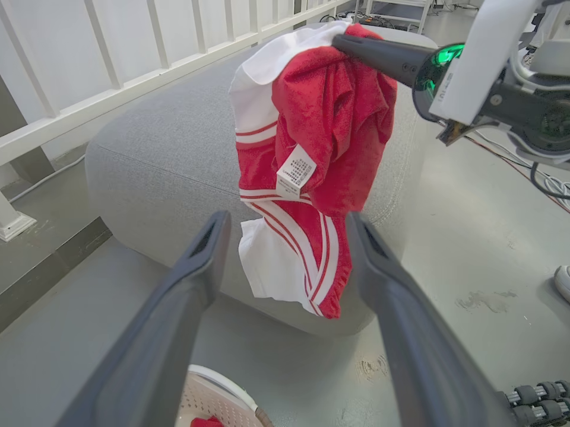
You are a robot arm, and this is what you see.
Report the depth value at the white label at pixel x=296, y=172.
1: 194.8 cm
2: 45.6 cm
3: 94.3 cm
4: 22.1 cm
4
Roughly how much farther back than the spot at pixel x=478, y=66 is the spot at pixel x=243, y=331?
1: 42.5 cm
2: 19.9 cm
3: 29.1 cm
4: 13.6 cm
1
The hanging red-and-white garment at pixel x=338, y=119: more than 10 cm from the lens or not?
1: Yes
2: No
1
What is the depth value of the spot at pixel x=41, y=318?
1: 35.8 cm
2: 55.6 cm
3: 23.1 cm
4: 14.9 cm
2
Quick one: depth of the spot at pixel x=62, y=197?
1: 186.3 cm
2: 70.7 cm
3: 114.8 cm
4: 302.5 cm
2
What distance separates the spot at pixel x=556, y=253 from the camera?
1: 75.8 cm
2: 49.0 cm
1
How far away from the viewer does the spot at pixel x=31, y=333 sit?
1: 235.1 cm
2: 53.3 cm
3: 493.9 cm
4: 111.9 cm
2
